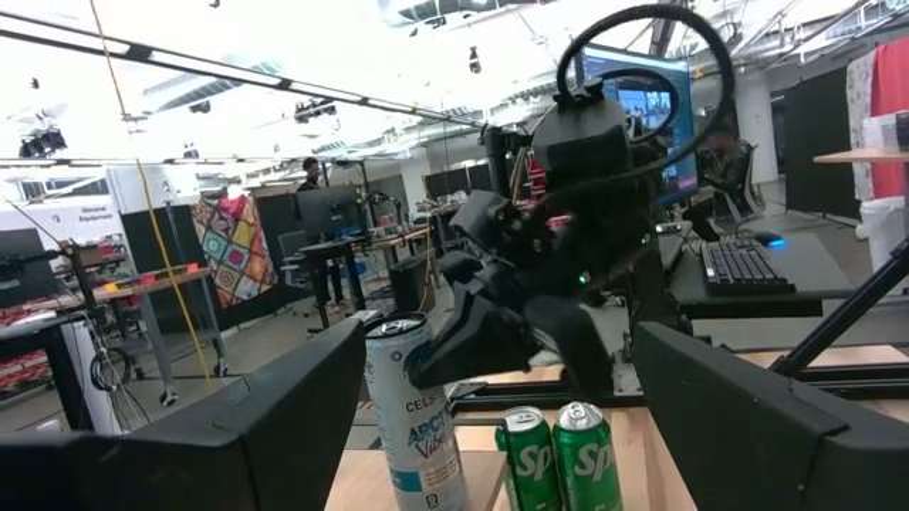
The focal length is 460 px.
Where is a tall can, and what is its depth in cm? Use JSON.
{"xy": [412, 409], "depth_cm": 33.9}
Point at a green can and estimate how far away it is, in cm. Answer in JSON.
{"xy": [583, 435], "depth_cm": 48.5}
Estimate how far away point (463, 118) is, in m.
5.484
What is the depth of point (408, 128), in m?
5.586
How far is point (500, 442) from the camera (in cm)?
51.9
